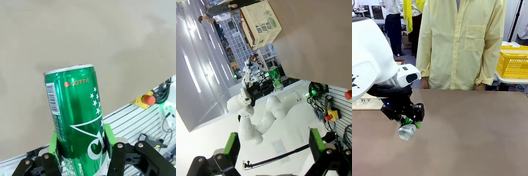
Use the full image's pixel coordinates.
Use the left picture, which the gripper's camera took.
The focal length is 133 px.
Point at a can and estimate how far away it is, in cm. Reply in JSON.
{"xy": [76, 121], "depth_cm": 10.9}
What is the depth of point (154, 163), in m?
0.074
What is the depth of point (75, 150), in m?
0.113
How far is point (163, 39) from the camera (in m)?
0.382
